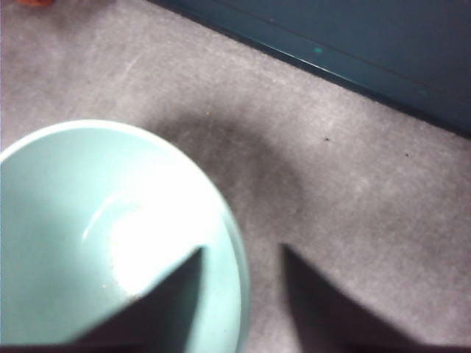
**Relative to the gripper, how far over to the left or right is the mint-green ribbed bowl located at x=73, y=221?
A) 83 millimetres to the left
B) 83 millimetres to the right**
A

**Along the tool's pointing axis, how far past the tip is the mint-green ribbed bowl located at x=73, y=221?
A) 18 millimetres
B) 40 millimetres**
B

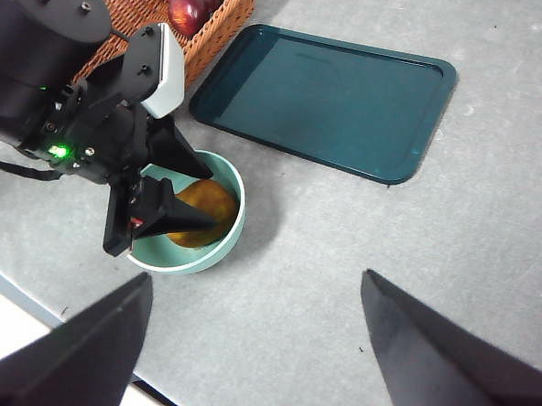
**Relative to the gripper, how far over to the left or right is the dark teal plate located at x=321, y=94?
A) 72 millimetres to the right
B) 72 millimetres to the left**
A

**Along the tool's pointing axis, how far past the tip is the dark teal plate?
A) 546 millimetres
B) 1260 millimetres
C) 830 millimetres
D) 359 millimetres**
D

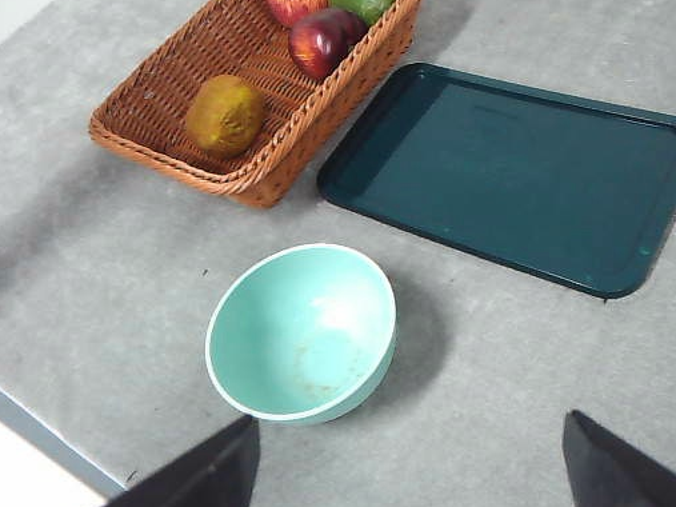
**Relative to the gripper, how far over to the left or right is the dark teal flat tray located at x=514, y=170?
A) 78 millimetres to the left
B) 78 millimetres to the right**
B

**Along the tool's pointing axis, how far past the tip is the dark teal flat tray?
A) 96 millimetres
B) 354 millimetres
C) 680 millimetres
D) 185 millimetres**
B

